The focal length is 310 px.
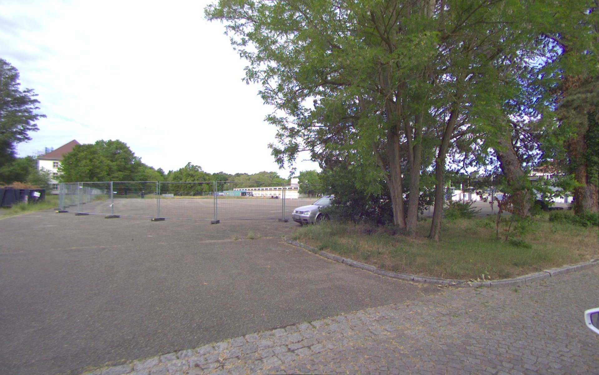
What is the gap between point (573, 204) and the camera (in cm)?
1329

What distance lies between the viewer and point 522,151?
782 inches

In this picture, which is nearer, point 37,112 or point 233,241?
point 233,241

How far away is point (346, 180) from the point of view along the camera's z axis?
35.6 ft

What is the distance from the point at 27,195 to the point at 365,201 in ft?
95.6

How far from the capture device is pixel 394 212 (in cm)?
927

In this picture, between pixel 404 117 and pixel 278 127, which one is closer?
pixel 404 117

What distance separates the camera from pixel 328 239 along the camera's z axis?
26.8 ft

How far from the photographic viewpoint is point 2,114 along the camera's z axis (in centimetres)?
6792

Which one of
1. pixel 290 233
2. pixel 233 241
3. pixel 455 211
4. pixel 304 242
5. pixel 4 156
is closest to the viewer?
pixel 304 242

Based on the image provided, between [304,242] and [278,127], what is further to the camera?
[278,127]

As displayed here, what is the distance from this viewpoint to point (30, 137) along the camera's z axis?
73851 mm

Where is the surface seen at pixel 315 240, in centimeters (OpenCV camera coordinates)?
(40, 136, 864)

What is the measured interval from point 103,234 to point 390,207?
9.41 meters

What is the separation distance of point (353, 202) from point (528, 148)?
572 inches

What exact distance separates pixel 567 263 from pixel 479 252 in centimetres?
196

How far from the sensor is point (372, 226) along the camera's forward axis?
10.2 m

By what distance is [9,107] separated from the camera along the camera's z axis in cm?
7045

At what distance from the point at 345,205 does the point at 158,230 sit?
23.4 ft

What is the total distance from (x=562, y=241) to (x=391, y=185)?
537 cm

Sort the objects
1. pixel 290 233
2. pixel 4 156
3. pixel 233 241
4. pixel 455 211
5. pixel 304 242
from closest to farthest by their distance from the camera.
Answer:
pixel 304 242
pixel 233 241
pixel 290 233
pixel 455 211
pixel 4 156

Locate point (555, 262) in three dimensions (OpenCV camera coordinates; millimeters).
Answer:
(5617, 1545, 6800)

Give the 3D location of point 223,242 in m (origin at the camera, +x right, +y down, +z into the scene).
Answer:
(-2.34, 1.51, 9.20)
